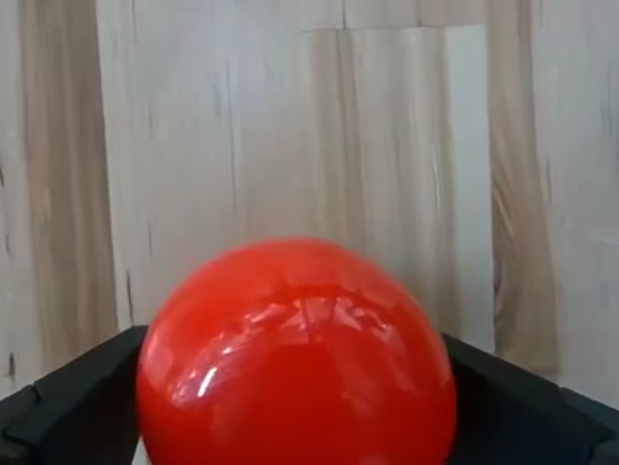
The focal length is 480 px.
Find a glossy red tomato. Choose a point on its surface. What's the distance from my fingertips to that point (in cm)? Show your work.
Where the fingertips would meet: at (289, 351), depth ≈ 11.0 cm
Glossy red tomato: at (298, 404), depth ≈ 6.9 cm
Ahead = object depth − fingertip depth = 6.9 − 11.0 = -4.1 cm
Right of the fingertips ≈ -0.2 cm
Down from the fingertips ≈ 0.1 cm
Total distance = √(ahead² + right² + down²) = √((-4.1)² + (-0.2)² + 0.1²) = 4.1 cm
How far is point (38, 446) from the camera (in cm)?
5.8
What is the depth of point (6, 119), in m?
0.098
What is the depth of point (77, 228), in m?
0.100
